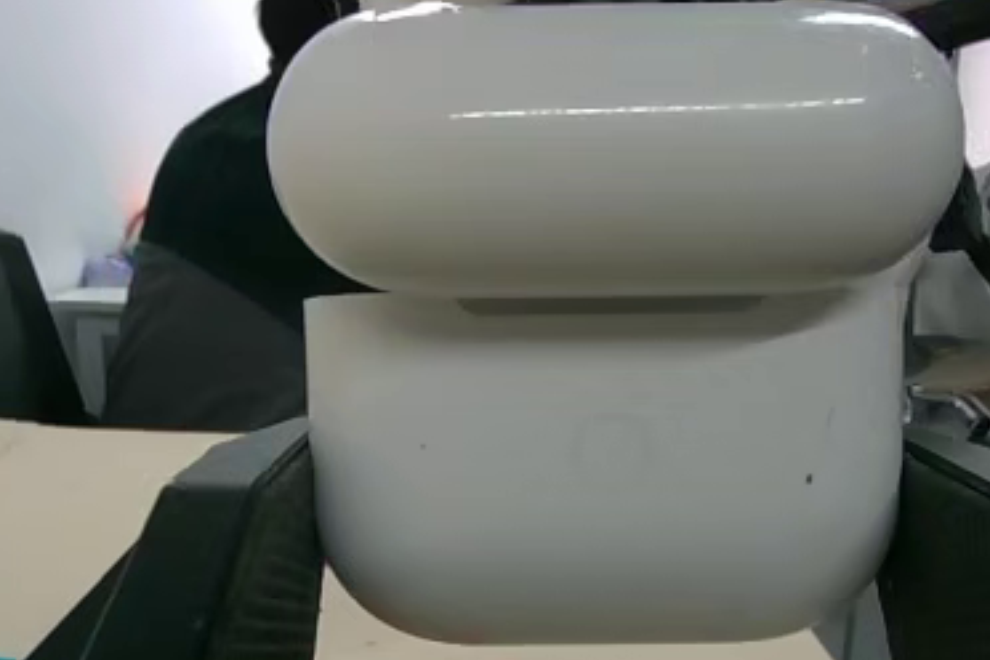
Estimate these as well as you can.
the case depth from viewpoint: 83 mm
breadth of the case: 50 mm
